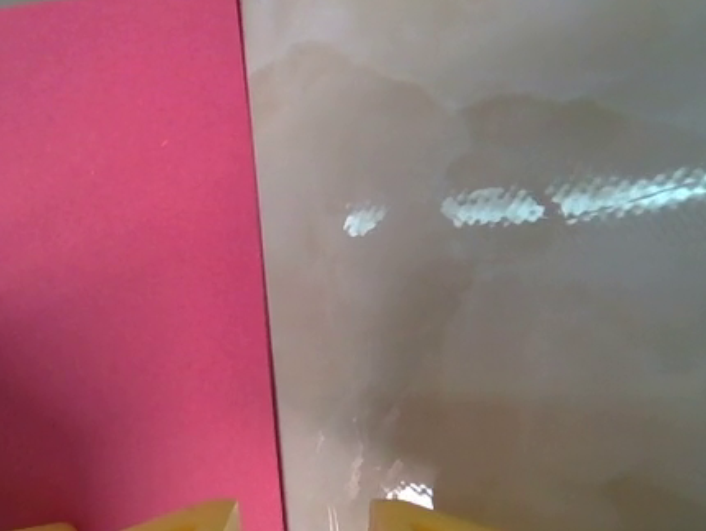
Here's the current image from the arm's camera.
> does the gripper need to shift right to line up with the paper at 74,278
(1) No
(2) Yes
1
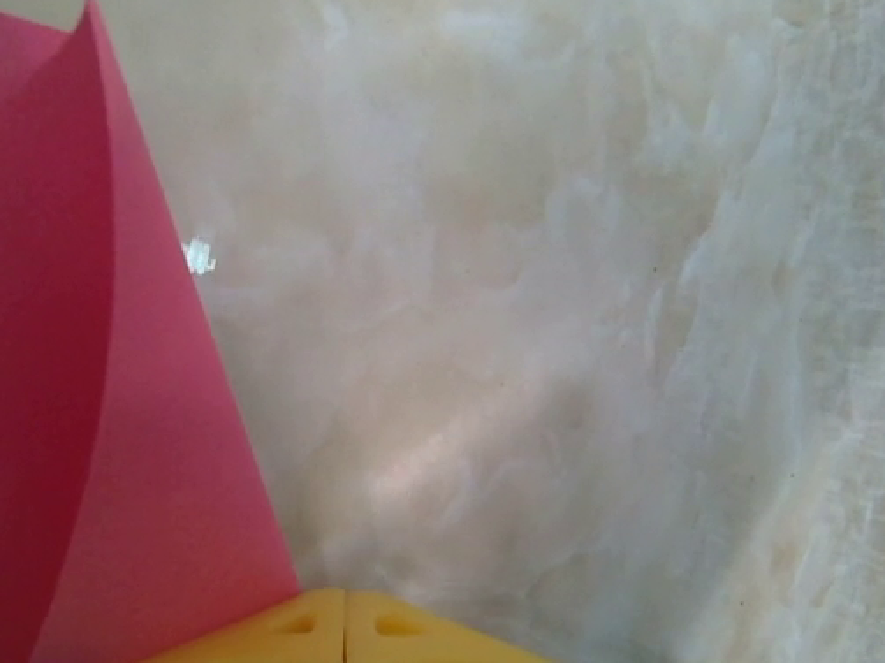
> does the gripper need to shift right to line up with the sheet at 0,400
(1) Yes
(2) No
2
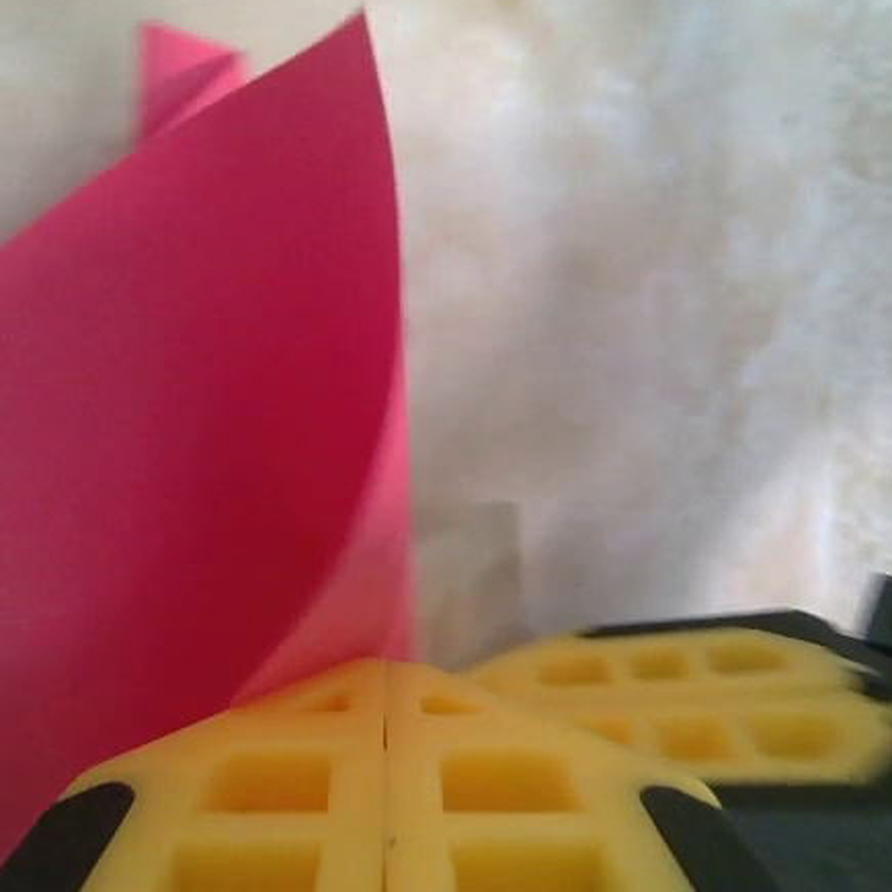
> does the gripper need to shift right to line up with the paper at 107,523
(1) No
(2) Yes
1
